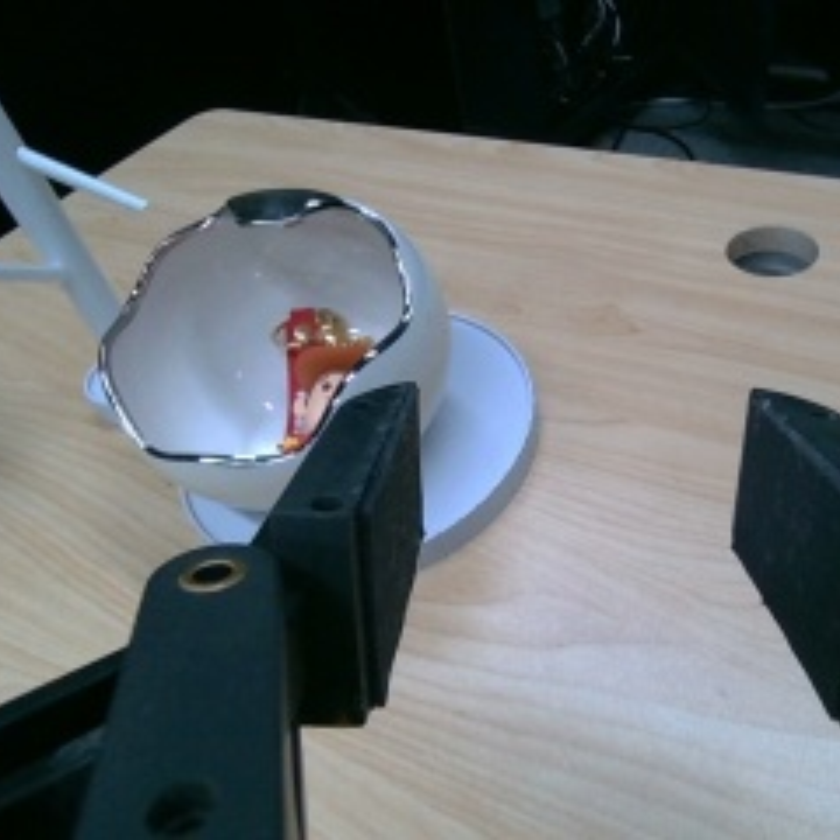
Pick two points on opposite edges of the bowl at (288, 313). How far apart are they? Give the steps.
Real size ~ 13.0 cm
Opposite edges: (119, 423), (422, 262)
Size in the image = sqrt((422 - 119)**2 + (423 - 262)**2) = 343 px
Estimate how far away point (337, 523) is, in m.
0.074
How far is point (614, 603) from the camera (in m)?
0.287
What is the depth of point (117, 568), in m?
0.333
